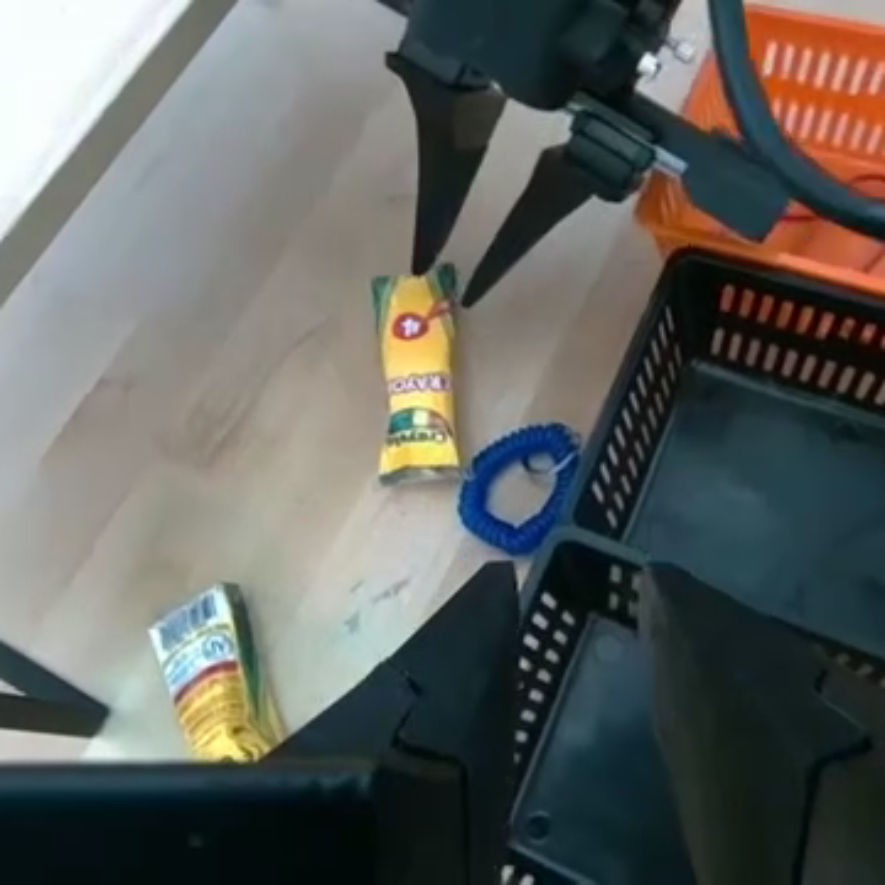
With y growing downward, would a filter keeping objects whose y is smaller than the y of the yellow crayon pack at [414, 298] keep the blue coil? no
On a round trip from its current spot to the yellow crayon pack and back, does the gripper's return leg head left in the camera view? no
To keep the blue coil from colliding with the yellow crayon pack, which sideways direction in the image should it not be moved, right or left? left
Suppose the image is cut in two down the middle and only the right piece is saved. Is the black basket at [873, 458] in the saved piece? yes
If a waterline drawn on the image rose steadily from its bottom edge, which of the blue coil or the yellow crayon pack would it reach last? the yellow crayon pack
